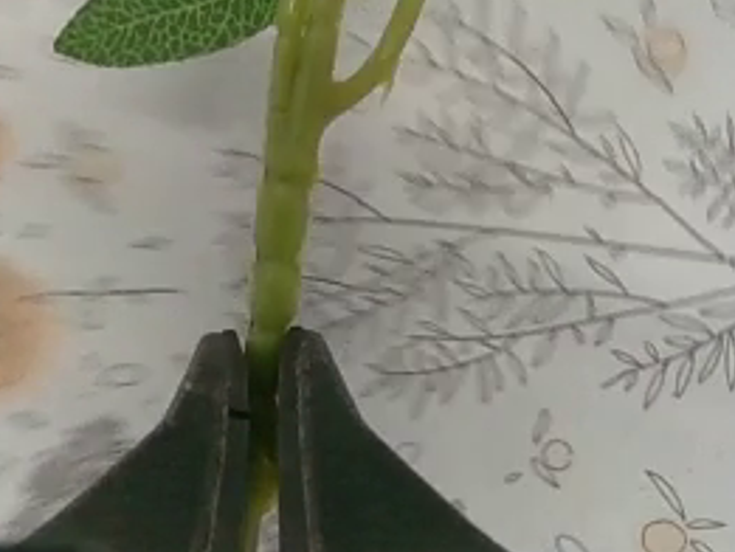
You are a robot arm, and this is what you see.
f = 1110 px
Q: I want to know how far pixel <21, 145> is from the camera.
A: Depth: 22.4 cm.
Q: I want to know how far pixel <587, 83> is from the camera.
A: Depth: 22.1 cm.
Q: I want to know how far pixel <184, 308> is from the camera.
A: Depth: 22.5 cm.
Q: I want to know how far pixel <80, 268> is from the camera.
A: Depth: 22.5 cm.
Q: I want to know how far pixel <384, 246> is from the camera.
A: Depth: 22.4 cm.
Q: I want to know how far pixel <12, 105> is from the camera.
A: Depth: 22.4 cm.
